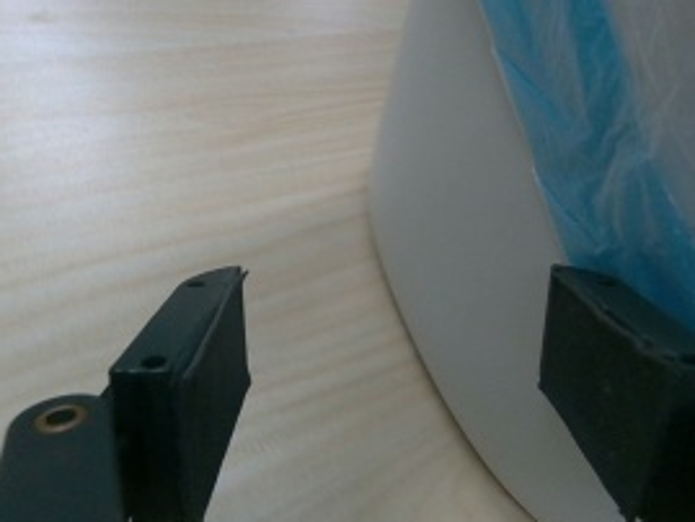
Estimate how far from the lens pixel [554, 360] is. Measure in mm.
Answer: Roughly 97 mm from the viewpoint.
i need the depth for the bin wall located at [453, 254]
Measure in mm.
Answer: Its depth is about 149 mm.
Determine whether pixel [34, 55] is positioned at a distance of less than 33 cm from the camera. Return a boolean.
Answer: True
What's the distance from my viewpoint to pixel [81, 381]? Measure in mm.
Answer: Around 153 mm.
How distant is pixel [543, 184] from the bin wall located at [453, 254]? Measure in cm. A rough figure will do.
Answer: My estimate is 6 cm.
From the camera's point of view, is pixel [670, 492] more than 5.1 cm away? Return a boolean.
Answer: True
